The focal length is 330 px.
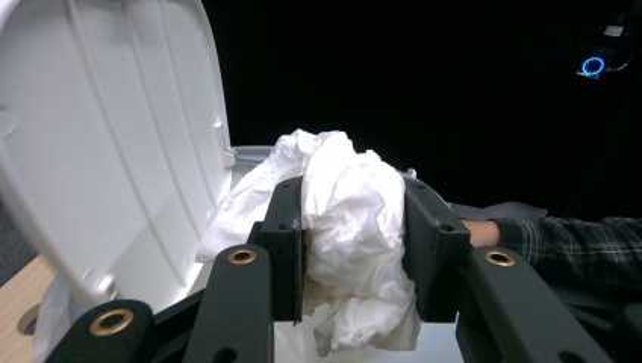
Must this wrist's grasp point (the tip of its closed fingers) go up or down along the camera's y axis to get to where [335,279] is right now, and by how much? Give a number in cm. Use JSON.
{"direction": "down", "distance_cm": 2.0}

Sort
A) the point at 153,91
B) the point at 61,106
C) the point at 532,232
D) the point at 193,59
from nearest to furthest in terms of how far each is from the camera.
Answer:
the point at 61,106 < the point at 153,91 < the point at 193,59 < the point at 532,232

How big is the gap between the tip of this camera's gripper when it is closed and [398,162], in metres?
1.29

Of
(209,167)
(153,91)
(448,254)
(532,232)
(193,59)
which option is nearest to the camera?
(448,254)

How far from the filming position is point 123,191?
0.14 meters

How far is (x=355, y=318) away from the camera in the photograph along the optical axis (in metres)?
0.09

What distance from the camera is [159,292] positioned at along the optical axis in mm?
157

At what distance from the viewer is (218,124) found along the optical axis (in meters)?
0.24

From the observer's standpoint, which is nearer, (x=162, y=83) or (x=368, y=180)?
(x=368, y=180)

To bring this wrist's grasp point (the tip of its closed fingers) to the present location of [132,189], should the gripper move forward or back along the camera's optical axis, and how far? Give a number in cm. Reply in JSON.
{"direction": "forward", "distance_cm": 3.1}

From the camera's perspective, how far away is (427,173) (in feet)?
4.51

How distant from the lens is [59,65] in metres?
0.11

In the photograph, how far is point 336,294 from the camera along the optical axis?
0.09 m

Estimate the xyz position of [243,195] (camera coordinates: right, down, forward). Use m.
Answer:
(-0.031, 0.006, 0.129)

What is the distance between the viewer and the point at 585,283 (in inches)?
16.96

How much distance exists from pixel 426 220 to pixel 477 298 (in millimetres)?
22

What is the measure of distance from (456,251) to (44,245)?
114 mm

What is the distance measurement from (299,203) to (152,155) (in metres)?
0.10

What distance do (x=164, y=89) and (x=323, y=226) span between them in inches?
5.00

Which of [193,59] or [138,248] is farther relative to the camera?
[193,59]

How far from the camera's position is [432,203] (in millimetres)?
90

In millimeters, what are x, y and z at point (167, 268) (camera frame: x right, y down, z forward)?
(-78, 44, 165)

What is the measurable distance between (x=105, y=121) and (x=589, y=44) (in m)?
1.38

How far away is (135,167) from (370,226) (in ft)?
0.37

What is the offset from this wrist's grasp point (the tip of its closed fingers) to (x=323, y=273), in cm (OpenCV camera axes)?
(-0.9, 1.8, -2.3)

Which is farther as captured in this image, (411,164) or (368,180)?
(411,164)

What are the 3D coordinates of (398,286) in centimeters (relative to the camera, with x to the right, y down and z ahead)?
(2.1, 2.9, 9.0)
